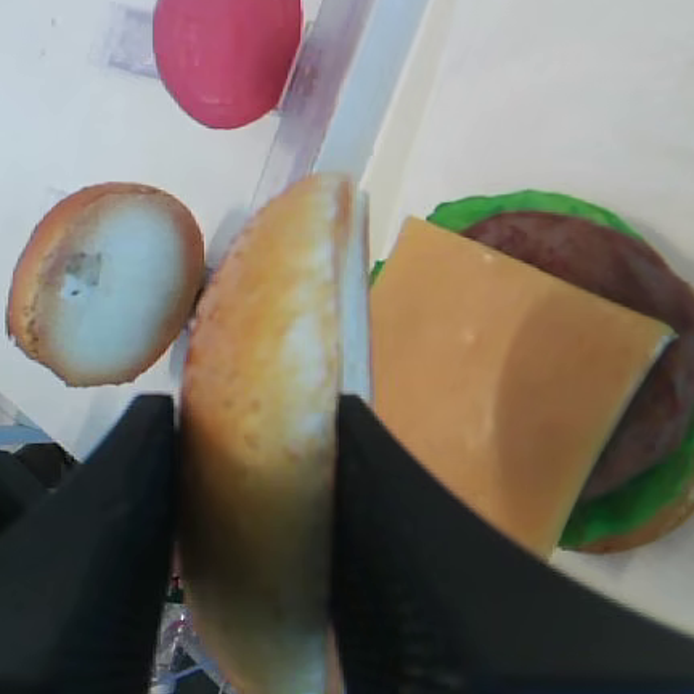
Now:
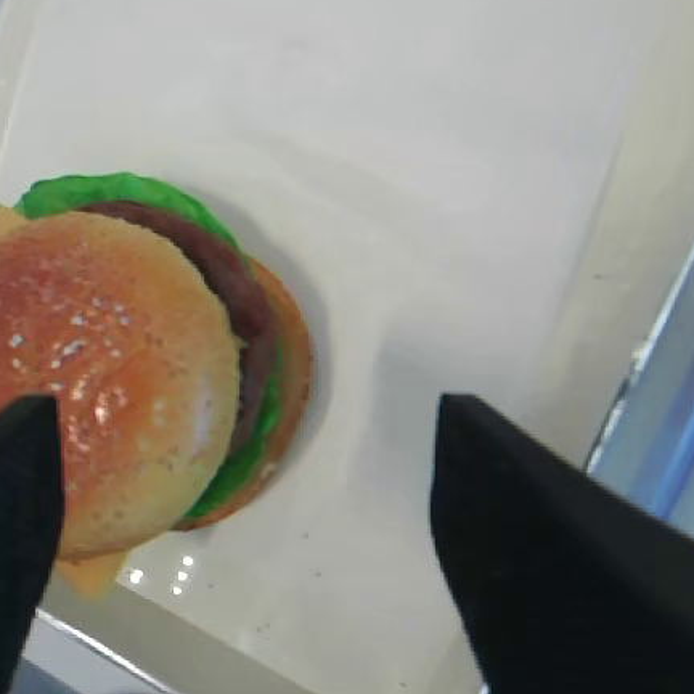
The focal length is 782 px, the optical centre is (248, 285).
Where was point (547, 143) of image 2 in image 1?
out of view
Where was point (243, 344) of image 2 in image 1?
[672, 339]
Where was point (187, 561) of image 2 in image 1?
hidden
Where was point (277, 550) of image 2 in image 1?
out of view
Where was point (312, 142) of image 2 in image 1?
out of view
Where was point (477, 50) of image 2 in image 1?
out of view
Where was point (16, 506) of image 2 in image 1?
on the gripper
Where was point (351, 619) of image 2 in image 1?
out of view
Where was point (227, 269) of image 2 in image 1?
[649, 266]
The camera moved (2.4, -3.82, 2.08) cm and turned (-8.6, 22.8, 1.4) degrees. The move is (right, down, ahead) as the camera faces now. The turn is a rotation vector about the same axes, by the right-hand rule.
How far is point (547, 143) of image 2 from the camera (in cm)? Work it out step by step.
Match in image 1: out of view, so can't triangulate
Depth: about 23.6 cm
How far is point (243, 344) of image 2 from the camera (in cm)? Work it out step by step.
Match in image 1: (672, 339)
Lens distortion: small
Without the rotation = (672, 339) rotated by (8.6, -22.8, -1.4) degrees = (325, 215)
Disparity in y = 215 - 344 = -129 px
Pixels from centre = 215 - 285 = -70 px
Depth = (focal length * move down - pixels from centre * move ahead) / disparity = (782 * (-3.82) - (-70) * 2.08) / (-129) = (-2987.24 - (-145.6)) / (-129) = -2841.64 / (-129) = 22.0 cm
